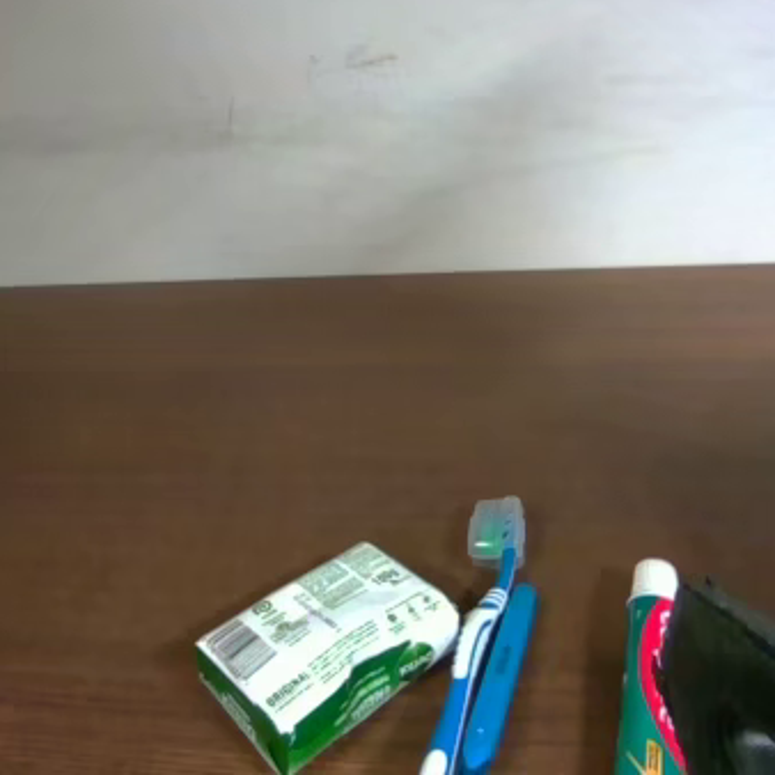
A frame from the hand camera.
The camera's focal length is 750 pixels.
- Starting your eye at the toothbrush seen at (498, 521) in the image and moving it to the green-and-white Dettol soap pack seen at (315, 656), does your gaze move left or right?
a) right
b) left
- b
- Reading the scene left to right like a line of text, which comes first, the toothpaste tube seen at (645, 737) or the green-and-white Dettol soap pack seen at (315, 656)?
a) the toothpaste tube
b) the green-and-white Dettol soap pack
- b
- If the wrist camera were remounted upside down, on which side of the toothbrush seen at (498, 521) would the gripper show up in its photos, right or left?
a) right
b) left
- a
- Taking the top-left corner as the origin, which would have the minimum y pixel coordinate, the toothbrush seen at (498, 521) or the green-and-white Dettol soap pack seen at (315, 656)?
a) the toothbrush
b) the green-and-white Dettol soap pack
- a
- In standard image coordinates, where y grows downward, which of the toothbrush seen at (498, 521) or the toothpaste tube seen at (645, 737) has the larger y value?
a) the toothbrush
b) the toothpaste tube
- b
